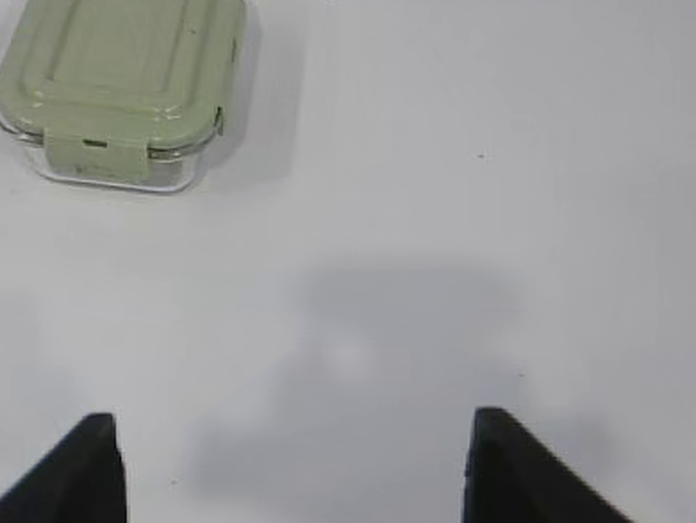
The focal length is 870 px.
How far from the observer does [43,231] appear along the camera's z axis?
1.369 feet

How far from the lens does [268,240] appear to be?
0.431 metres

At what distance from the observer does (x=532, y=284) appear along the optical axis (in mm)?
436

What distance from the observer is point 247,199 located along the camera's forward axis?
446 millimetres

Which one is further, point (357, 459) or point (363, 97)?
point (363, 97)

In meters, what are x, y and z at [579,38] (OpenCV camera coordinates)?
(0.142, -0.137, 0.556)

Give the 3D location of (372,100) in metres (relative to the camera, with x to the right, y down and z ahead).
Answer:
(0.013, -0.091, 0.500)

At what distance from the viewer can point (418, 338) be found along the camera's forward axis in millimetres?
408

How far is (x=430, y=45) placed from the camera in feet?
1.754

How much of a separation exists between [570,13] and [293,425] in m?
0.342

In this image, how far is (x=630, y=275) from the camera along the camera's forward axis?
1.466 feet

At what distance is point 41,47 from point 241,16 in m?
0.104

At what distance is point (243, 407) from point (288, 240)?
9.6cm

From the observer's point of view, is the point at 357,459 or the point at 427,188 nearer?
the point at 357,459

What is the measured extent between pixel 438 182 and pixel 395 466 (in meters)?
0.165

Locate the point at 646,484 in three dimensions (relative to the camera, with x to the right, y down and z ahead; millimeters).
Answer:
(126, 95, 379)

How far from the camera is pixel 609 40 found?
21.98 inches

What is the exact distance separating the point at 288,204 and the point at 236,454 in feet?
0.459

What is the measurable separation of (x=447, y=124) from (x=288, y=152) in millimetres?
93

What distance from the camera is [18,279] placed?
39.9 centimetres

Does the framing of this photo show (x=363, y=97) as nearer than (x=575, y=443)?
No
